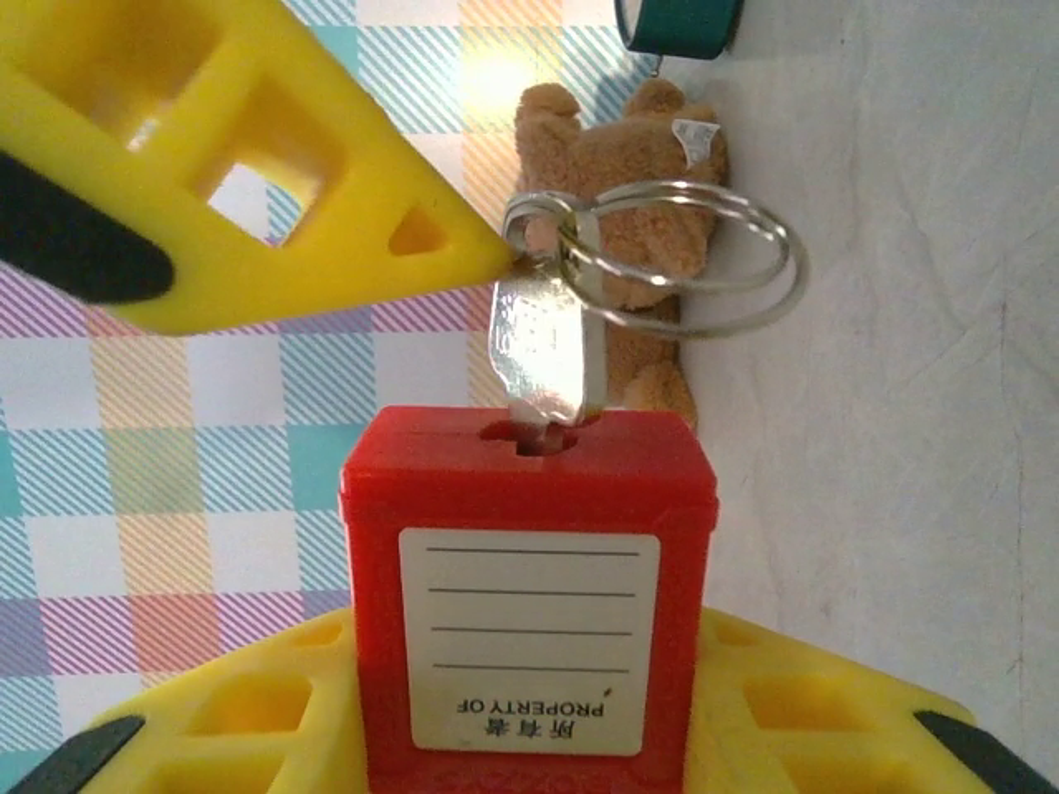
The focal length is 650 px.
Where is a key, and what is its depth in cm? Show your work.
Position in the image: (546, 343)
Edges: (490, 355), (604, 351)
Apparent size = √((604 - 490)² + (355 - 351)²) = 114 px
Physical size ≈ 1.3 cm
Distance = focal length × physical size / apparent size = 650 × 1.3 / 114 = 7.4 cm
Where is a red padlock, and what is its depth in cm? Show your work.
Position in the image: (527, 588)
Edges: (354, 600), (700, 600)
Apparent size = 700 - 354 = 346 px
Physical size ≈ 3.6 cm
Distance = focal length × physical size / apparent size = 650 × 3.6 / 346 = 6.8 cm
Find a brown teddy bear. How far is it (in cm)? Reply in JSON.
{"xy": [664, 239], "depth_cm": 34.9}
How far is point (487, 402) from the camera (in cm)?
62.3
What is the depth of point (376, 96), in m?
0.561
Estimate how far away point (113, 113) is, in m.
0.060
